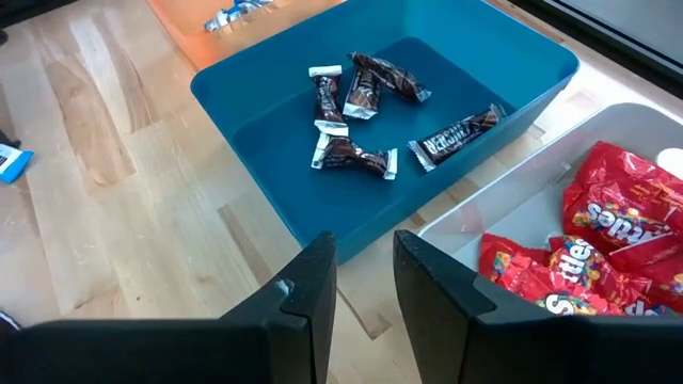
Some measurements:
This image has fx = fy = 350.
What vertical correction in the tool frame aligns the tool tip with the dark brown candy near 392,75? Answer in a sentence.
Move the gripper 4.2 cm up.

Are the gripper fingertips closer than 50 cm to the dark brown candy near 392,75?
yep

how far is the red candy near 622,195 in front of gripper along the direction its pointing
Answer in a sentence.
I'd say 12.0 cm.

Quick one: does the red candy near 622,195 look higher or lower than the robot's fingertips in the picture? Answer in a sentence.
The red candy near 622,195 is higher in the picture.

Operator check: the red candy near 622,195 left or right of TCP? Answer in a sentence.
It's right for the red candy near 622,195.

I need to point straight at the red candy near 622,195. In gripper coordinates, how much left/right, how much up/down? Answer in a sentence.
Go 17.9 cm right and 2.9 cm down.

